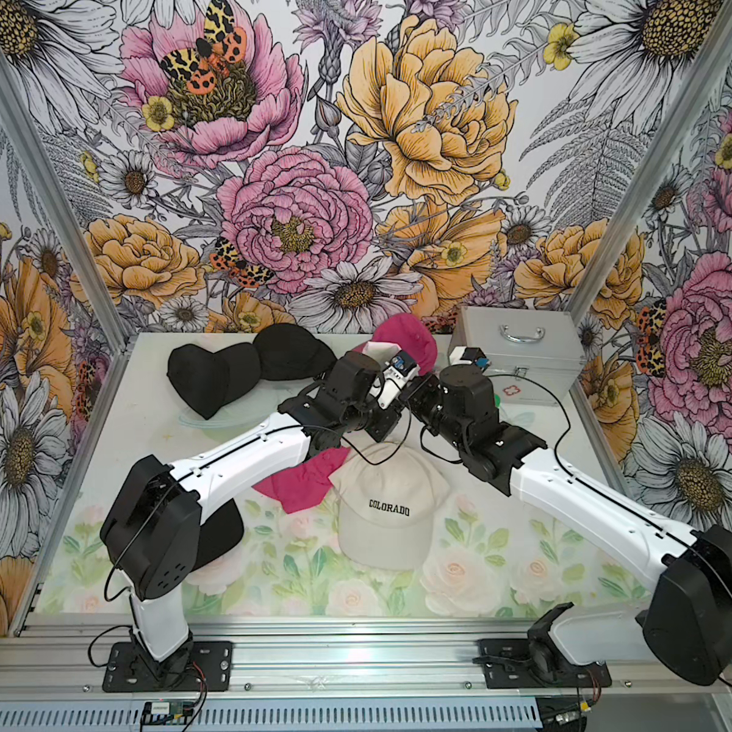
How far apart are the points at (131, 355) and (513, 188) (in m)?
0.990
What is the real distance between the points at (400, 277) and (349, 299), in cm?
14.0
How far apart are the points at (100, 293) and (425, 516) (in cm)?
91.0
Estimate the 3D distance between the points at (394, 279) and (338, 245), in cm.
16.7
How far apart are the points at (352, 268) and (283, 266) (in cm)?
16.5
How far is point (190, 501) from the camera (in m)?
0.468
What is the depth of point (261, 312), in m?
1.220
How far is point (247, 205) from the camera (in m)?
0.989
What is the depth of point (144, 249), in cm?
106.7
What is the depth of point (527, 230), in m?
1.036
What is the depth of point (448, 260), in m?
1.096
